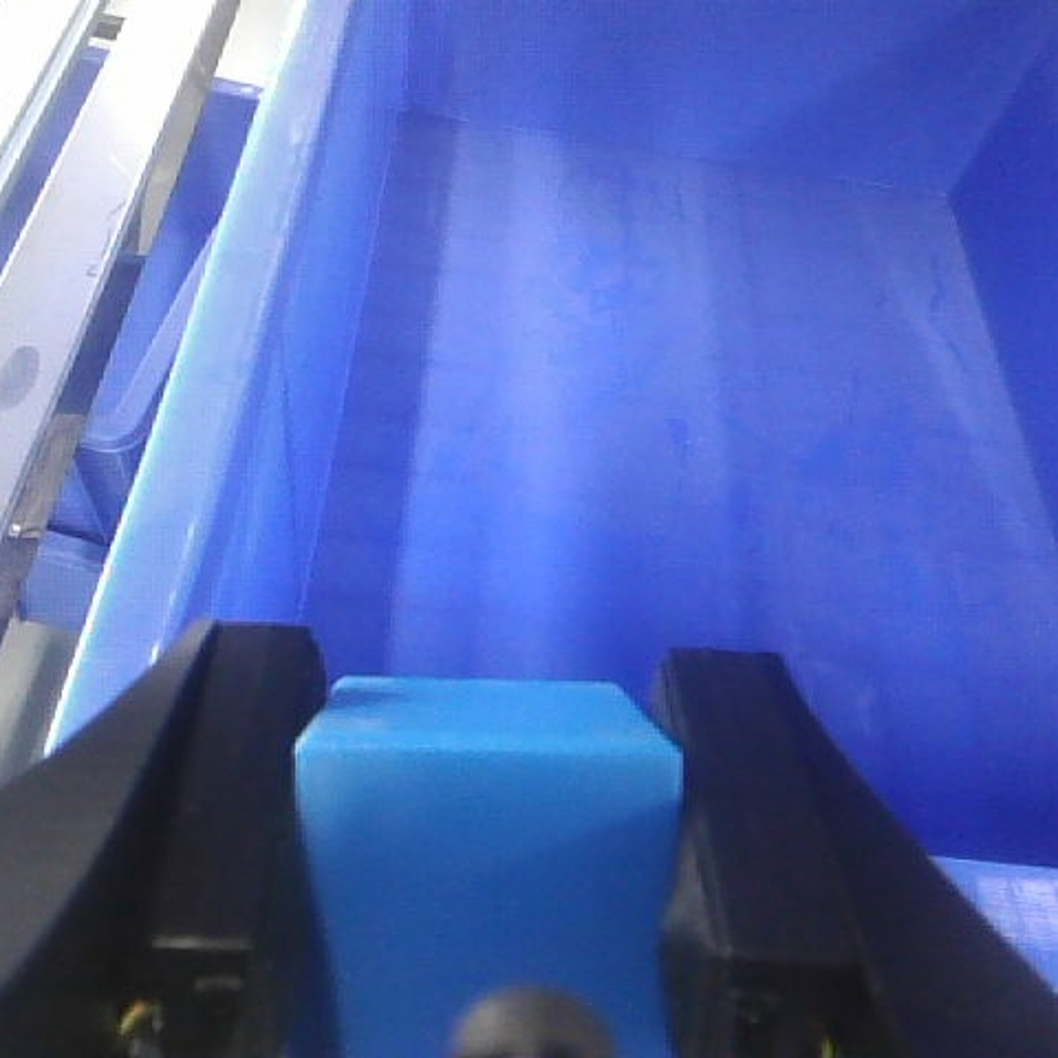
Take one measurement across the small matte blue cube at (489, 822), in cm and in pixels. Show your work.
True span ≈ 2.9 cm
Edge pixels: (489, 682), (489, 992)
Span in pixels = 992 - 682 = 310 px
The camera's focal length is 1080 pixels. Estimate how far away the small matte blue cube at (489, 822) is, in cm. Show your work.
Distance from the camera = focal length · true span / span in pixels = 1080 · 2.9 / 310 = 10.1 cm
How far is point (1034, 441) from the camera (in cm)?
48.4
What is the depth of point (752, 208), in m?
0.58
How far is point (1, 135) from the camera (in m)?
0.55
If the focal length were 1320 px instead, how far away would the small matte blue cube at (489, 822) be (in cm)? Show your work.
Distance from the camera = focal length · true span / span in pixels = 1320 · 2.9 / 310 = 12.3 cm
